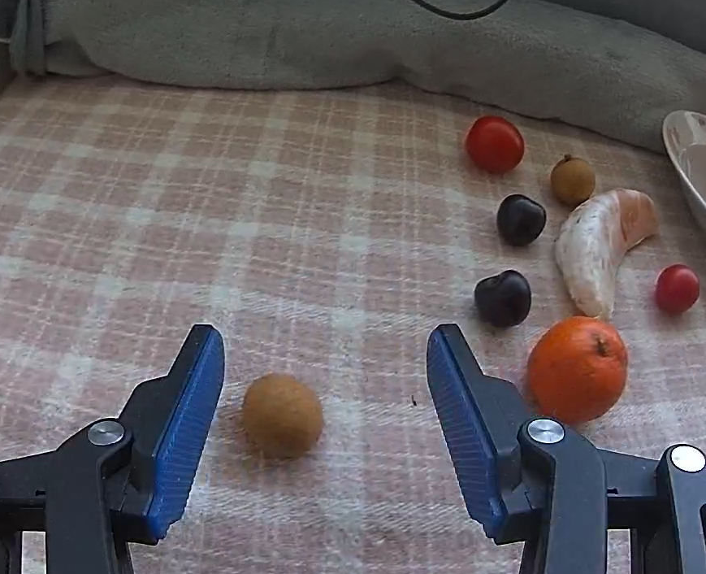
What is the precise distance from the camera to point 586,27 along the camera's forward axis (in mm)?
273

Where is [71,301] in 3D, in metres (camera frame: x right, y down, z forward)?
(-0.108, 0.009, 0.173)

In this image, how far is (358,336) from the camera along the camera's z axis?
7.52 inches

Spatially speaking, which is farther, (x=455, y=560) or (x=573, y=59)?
(x=573, y=59)

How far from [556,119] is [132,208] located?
0.911 feet

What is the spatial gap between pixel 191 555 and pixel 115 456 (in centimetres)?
7.9

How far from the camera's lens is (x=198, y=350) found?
0.349ft

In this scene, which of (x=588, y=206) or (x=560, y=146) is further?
(x=560, y=146)

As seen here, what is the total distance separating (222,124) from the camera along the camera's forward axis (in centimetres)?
25.0

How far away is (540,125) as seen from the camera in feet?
1.015

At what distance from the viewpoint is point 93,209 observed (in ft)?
0.660

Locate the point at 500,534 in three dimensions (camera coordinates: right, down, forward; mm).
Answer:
(23, 40, 70)

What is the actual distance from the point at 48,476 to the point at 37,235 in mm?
159

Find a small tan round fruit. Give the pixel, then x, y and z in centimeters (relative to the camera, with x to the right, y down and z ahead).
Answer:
[283,414], at (-2.1, 3.9, 14.7)

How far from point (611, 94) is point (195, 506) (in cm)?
32.8

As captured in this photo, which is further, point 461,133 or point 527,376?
point 461,133

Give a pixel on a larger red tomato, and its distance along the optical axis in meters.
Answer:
(495, 143), 0.251 meters

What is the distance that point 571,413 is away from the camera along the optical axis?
168mm

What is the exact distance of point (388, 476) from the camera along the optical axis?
157 millimetres
